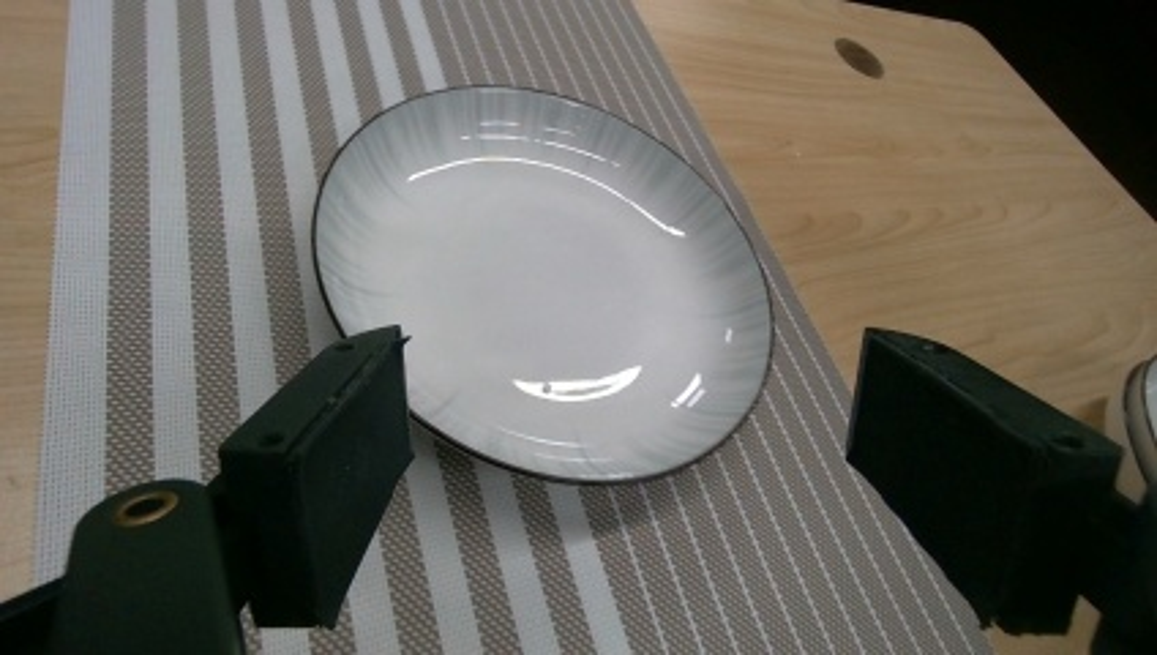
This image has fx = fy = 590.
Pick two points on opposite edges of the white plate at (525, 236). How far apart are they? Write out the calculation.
Real span ≈ 17.3 cm
Edge pixels: (379, 119), (709, 449)
Span in the image = √((709 - 379)² + (449 - 119)²) = 467 px
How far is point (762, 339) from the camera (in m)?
0.237
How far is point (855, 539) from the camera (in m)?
0.240
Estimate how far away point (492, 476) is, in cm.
20.1
